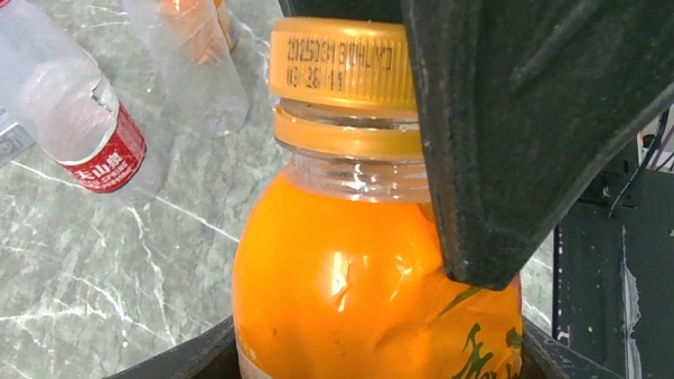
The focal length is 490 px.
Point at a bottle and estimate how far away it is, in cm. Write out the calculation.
Position in the image: (47, 81)
Opposite edges: (13, 117), (85, 52)
Size in the image = sqrt((85 - 13)^2 + (117 - 52)^2) = 97 px
Real size ≈ 6.6 cm
Distance from the camera = focal length * real size / size in the image = 490 * 6.6 / 97 = 33.3 cm
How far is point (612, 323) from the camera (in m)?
0.433
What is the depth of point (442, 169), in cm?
6.7
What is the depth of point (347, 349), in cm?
8.2
